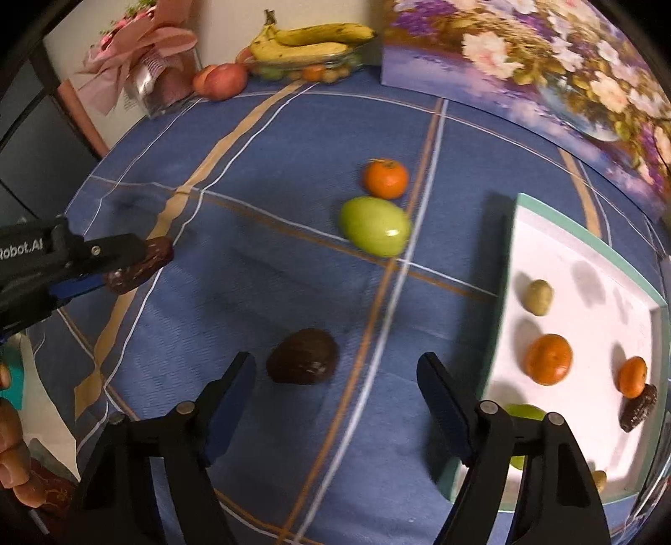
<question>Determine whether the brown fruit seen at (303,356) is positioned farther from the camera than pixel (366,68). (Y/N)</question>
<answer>N</answer>
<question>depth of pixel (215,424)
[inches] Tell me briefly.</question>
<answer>I'd estimate 2.6 inches.</answer>
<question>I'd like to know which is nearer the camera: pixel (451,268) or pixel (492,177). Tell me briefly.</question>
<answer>Should be pixel (451,268).</answer>
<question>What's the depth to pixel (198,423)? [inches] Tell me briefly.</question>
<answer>The camera is 2.5 inches from pixel (198,423).</answer>
